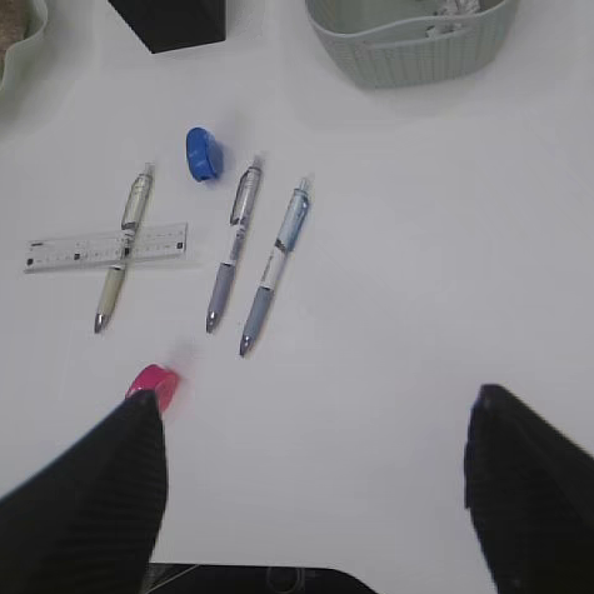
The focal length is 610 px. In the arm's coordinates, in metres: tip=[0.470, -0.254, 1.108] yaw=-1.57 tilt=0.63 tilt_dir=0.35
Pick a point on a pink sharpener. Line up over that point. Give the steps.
Pink sharpener: at (154, 382)
Going straight down, the gripper lands at: (415, 382)
Gap right in the picture ≈ -0.190 m
Gap up in the picture ≈ 0.003 m
Picture right, in the arm's axes = (cos(yaw), sin(yaw)) = (cos(-1.57), sin(-1.57)) = (0.001, -1.000)
Picture up, in the arm's axes = (-sin(yaw), cos(yaw)) = (1.000, 0.001)
Move = gap right × picture right + gap up × picture up = -0.190 × (0.001, -1.000) + 0.003 × (1.000, 0.001) = (0.003, 0.190) m
Goal = tip + move = (0.470, -0.254) + (0.003, 0.190) = (0.473, -0.064) m
Distance to move = √(0.003² + 0.190²) = 0.190 m
Lined up before moving (within 0.02 m)? 0.190 ≥ 0.02, so no
